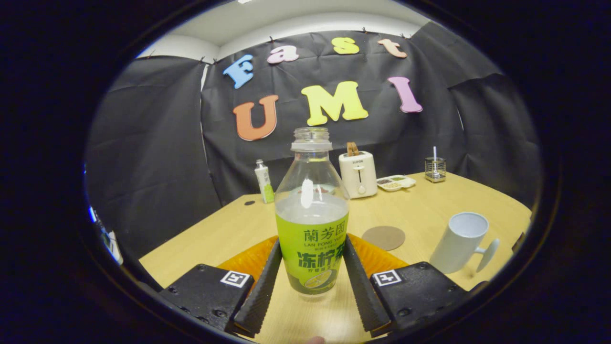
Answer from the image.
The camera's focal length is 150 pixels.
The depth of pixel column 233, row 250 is 308 mm.
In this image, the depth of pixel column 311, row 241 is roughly 101 mm.
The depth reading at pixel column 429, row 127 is 677 mm.
